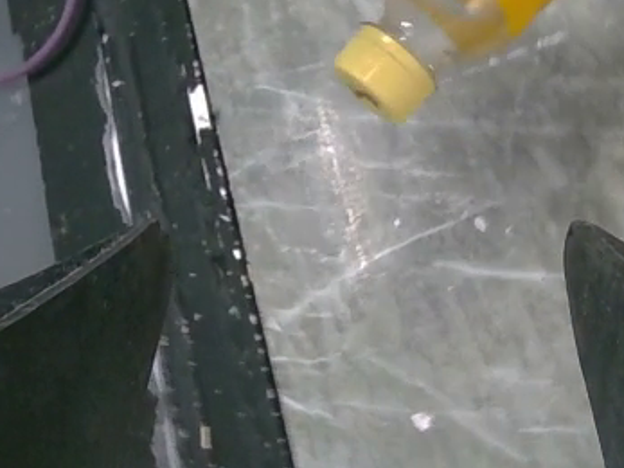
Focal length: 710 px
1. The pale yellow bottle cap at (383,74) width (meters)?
About 0.028 meters across.
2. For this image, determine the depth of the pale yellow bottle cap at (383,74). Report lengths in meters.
0.207 meters from the camera.
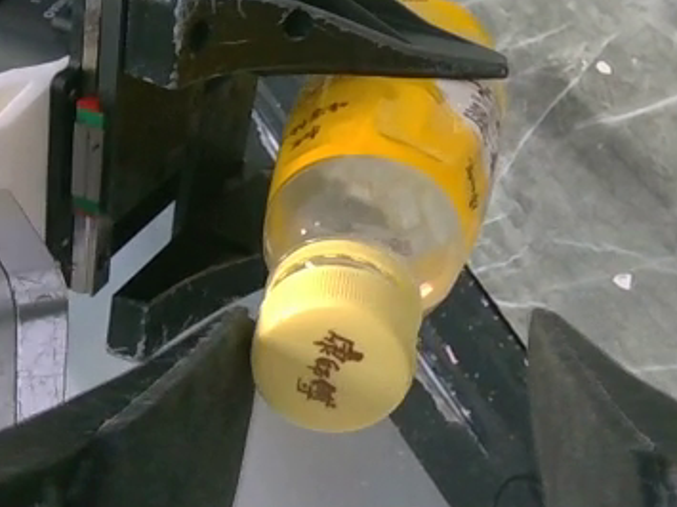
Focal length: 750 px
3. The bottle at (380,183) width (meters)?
About 0.048 meters across.
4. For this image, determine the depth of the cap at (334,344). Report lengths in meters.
0.130 meters from the camera.
